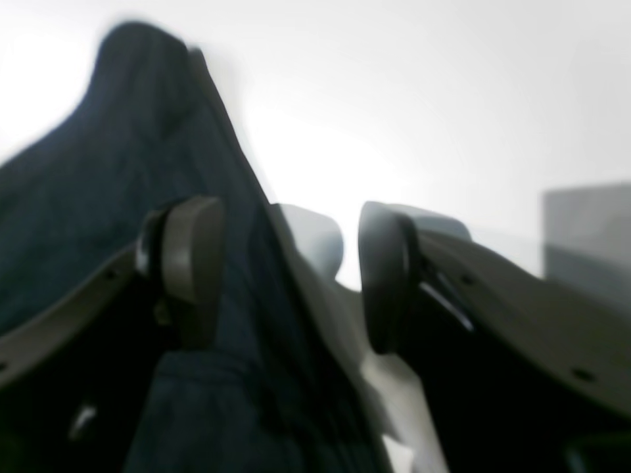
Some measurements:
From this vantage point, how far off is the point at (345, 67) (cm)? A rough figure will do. 16 centimeters.
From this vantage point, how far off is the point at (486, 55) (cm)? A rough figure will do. 14 centimeters.
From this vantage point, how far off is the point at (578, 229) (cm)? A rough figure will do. 13 centimeters.
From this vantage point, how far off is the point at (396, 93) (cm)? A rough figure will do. 15 centimeters.
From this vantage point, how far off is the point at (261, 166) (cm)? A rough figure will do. 16 centimeters.
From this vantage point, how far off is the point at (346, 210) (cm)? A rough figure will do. 16 centimeters.
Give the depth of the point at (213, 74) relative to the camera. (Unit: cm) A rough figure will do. 17 centimeters.
